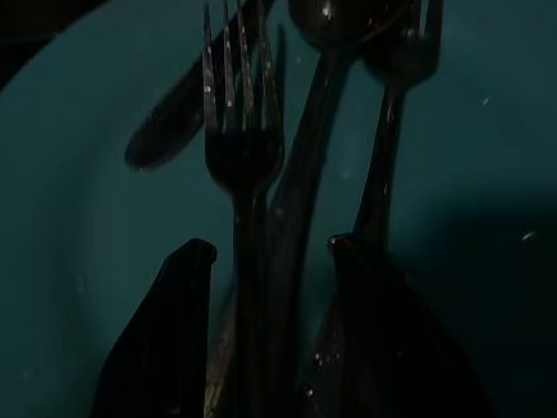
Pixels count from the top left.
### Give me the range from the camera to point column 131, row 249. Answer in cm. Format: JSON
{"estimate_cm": 14.6}

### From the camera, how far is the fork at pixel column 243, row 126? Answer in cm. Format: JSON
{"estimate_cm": 15.6}

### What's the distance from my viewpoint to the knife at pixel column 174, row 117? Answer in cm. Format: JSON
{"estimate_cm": 16.5}

